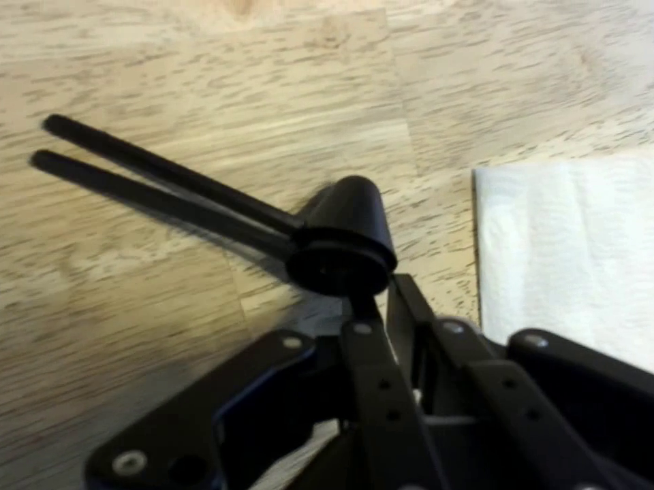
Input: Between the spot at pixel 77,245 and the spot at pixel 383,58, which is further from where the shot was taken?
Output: the spot at pixel 383,58
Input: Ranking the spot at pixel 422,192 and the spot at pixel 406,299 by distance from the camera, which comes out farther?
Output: the spot at pixel 422,192
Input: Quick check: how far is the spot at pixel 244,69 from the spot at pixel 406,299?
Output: 8.9 cm
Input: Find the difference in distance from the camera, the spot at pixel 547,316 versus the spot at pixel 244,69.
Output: 6.7 cm
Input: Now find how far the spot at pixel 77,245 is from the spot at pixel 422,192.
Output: 12.3 cm
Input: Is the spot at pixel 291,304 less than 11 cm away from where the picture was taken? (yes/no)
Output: no
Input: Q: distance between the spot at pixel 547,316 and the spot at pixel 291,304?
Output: 12.3 cm
